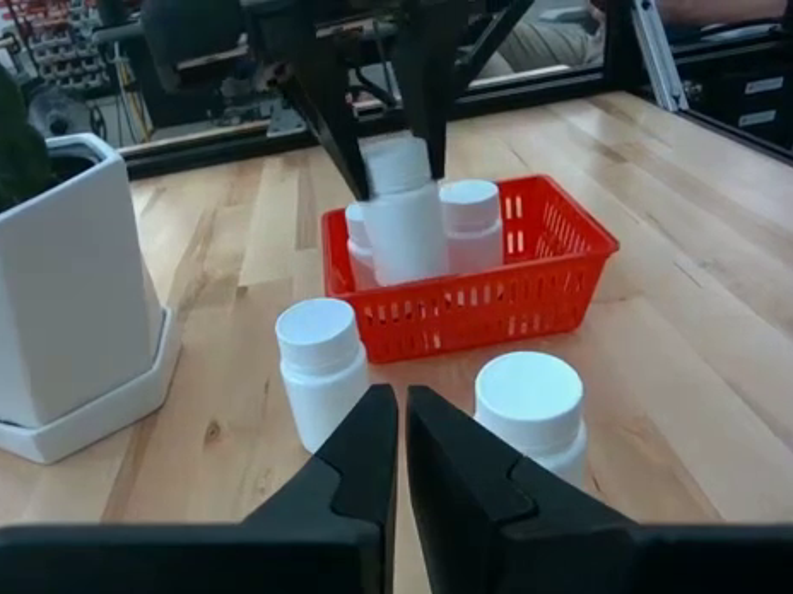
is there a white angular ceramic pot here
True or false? True
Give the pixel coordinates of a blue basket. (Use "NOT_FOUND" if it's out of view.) NOT_FOUND
